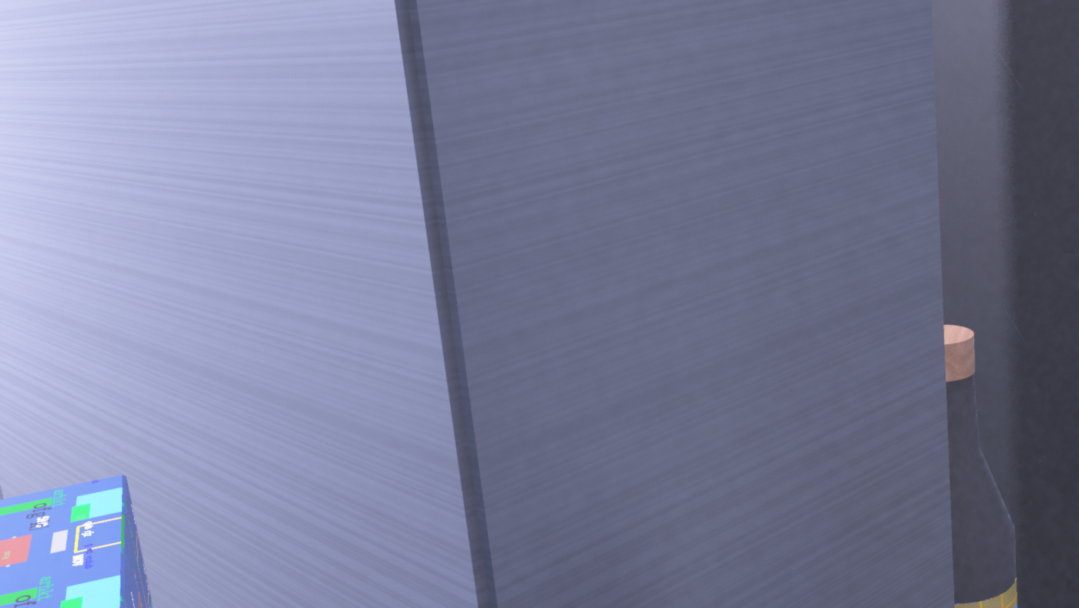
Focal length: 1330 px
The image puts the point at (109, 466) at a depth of 0.516 m.
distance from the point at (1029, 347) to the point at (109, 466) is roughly 0.645 m
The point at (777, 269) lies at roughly 0.375 m from the camera.
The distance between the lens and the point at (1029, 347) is 0.917 m.
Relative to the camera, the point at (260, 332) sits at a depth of 0.381 m.
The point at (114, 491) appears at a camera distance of 0.332 m.
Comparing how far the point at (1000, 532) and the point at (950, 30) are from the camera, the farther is the point at (950, 30).
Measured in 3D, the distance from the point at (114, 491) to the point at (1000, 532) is 0.408 m.
